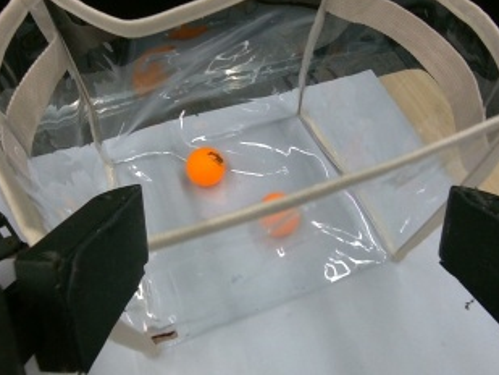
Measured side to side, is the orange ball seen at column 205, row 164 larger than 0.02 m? yes
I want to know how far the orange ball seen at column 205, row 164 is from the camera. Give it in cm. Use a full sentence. The estimated depth of the orange ball seen at column 205, row 164 from the camera is 36.2 cm.
